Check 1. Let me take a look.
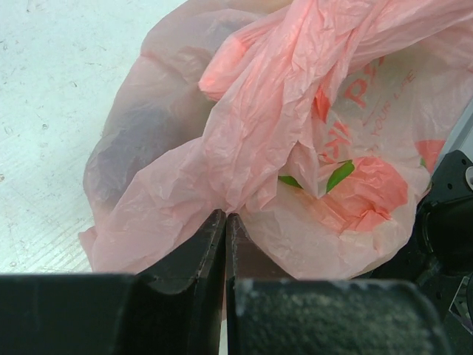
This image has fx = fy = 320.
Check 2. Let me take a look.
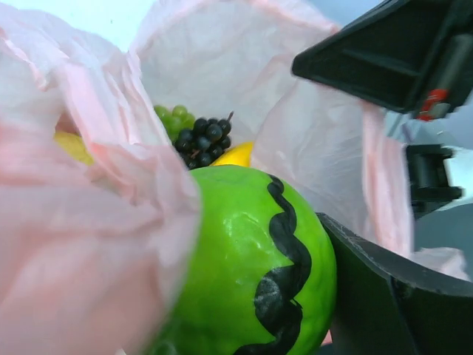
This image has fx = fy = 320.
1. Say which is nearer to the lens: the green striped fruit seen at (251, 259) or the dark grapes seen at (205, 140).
green striped fruit
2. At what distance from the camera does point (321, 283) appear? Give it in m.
0.094
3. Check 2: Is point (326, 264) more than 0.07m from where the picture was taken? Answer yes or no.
yes
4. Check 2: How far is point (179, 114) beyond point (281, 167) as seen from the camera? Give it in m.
0.062
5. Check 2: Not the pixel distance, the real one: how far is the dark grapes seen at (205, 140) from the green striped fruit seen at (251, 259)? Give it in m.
0.288
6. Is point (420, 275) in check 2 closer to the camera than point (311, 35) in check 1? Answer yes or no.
yes
